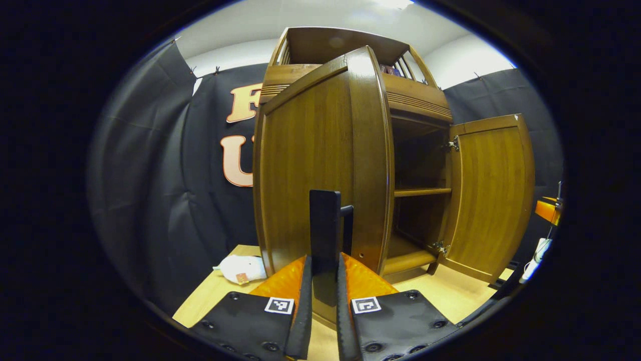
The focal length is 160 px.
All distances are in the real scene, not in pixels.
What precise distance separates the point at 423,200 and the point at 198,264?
116.2cm

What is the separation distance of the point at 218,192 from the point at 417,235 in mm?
988

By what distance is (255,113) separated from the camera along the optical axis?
74.5 centimetres

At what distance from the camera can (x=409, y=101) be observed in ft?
0.977

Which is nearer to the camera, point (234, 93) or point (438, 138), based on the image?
point (438, 138)

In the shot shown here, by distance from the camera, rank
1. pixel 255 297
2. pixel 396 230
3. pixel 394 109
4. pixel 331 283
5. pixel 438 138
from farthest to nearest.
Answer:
pixel 396 230
pixel 438 138
pixel 394 109
pixel 331 283
pixel 255 297

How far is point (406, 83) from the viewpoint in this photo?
297mm

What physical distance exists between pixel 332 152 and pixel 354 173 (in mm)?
41

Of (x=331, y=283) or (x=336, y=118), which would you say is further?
(x=336, y=118)

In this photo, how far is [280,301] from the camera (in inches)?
2.38

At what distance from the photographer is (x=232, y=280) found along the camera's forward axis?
356mm

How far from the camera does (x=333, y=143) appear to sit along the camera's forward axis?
175mm

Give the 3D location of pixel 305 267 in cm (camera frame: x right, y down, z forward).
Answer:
(-1.1, 7.6, 11.0)

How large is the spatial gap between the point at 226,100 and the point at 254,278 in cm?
102.4

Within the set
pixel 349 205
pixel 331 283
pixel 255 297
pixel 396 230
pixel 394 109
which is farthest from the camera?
pixel 396 230

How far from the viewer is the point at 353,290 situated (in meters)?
0.076

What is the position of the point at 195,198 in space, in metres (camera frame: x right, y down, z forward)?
(-0.684, 0.098, 0.678)

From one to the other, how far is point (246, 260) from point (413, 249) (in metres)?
0.589

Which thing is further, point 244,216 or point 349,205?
point 244,216

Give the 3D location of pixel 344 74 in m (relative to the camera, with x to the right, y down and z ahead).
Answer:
(0.030, -0.151, 0.155)

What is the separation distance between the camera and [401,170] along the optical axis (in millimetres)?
648

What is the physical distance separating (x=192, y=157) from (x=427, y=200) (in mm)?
1141

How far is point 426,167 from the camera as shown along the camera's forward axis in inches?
19.29
